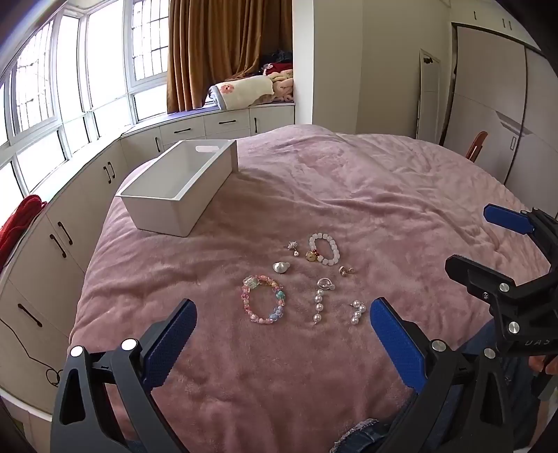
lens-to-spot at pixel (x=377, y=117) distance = 1.51m.
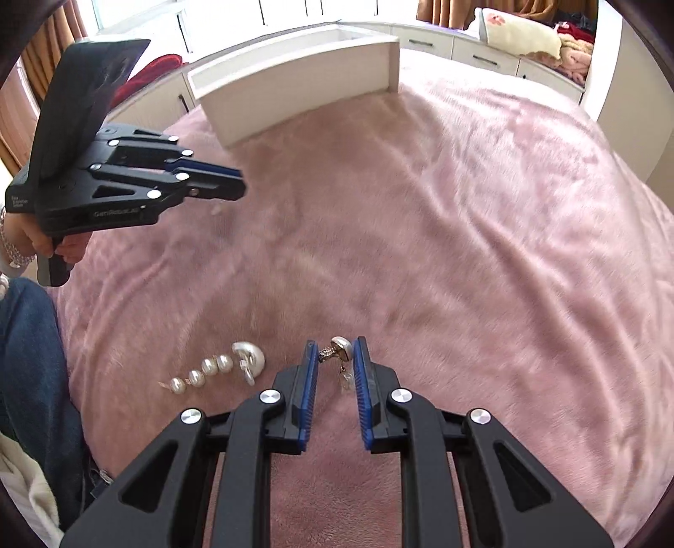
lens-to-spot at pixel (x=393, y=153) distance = 0.24m.
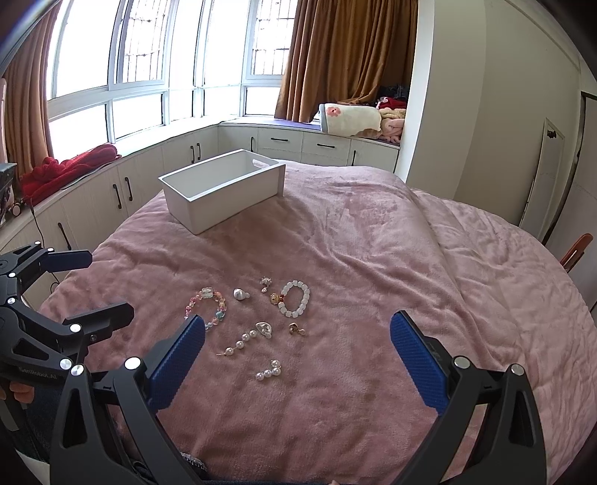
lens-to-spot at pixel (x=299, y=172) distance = 0.76m.
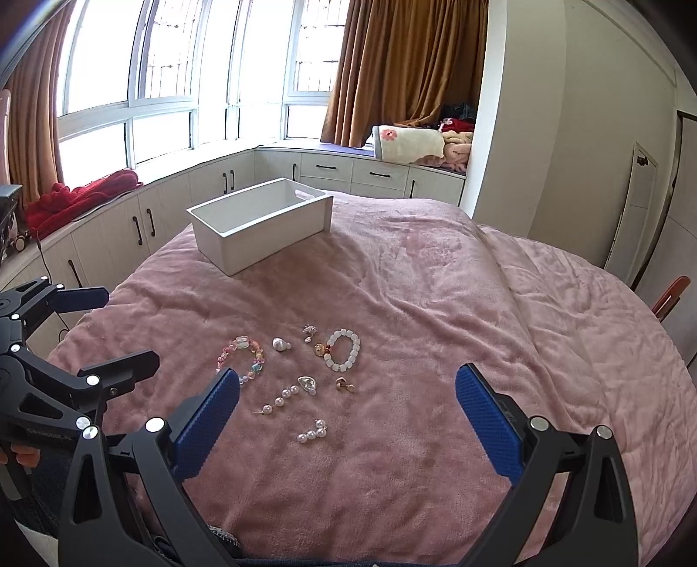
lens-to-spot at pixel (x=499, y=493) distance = 0.20m.
